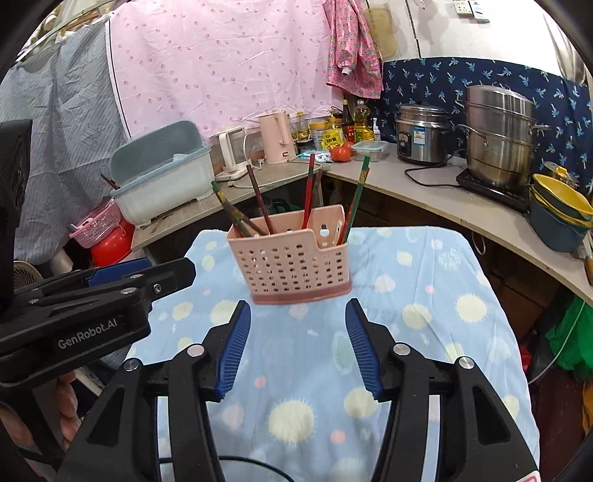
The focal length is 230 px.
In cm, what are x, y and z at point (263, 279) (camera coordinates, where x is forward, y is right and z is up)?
(38.5, -5.9, -5.1)

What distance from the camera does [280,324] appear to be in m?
0.37

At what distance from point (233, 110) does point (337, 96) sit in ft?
2.05

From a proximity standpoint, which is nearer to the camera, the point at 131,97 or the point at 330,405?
the point at 330,405

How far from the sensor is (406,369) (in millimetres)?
65

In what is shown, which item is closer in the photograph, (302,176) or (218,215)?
(218,215)

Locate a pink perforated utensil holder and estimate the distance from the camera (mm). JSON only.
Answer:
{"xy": [295, 265], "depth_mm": 359}

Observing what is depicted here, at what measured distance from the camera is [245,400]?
266 millimetres

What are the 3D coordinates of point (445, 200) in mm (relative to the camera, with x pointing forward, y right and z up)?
(572, 437, 147)

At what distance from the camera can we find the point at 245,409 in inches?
9.98

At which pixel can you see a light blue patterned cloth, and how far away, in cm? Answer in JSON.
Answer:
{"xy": [426, 297], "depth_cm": 35.0}

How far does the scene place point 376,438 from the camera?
0.19 meters

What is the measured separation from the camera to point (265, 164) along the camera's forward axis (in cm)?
105.6

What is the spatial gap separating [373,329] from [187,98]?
3.556 feet

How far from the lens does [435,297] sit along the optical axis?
344mm

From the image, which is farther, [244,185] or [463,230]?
[244,185]

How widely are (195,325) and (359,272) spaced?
0.33m

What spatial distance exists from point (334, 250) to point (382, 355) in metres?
0.28

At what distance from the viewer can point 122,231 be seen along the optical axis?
28.37 inches

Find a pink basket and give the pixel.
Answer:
(98, 224)
